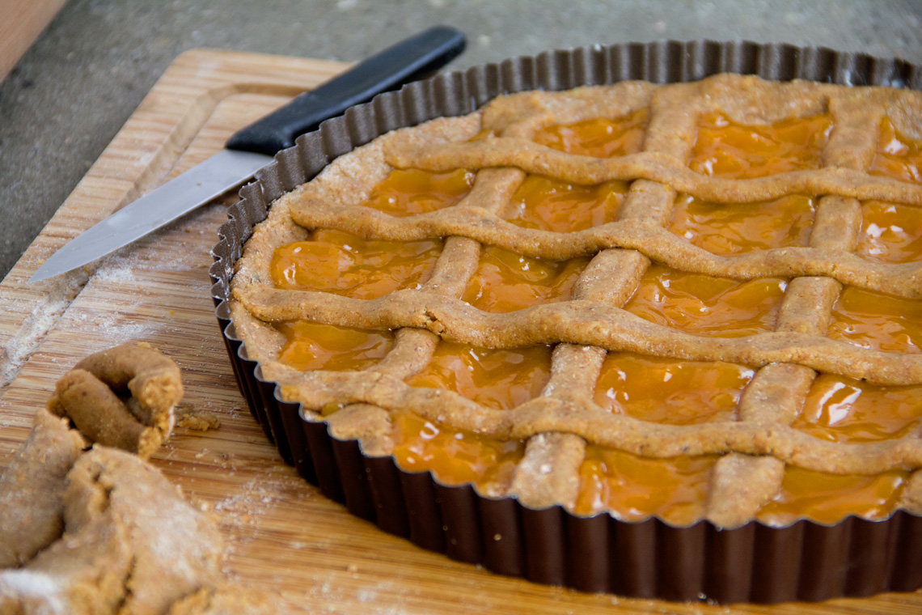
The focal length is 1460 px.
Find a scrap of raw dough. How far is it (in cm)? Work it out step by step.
Pixel: (122, 397)
Edges: (51, 397), (181, 397)
Size in the image = 181 - 51 = 130 px
Actual size ~ 3.3 cm
Depth = focal length * actual size / size in the image = 1460 * 3.3 / 130 = 37.1 cm
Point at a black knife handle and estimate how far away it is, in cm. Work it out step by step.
Pixel: (351, 88)
Edges: (228, 147), (462, 33)
Size in the image = sqrt((462 - 228)**2 + (147 - 33)**2) = 260 px
Actual size ~ 8.5 cm
Depth = focal length * actual size / size in the image = 1460 * 8.5 / 260 = 47.7 cm
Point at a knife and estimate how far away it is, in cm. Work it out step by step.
Pixel: (261, 147)
Edges: (28, 280), (456, 30)
Size in the image = sqrt((456 - 28)**2 + (280 - 30)**2) = 496 px
Actual size ~ 15.6 cm
Depth = focal length * actual size / size in the image = 1460 * 15.6 / 496 = 45.9 cm
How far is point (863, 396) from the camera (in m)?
0.369
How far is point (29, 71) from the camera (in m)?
0.589
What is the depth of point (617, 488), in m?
0.352
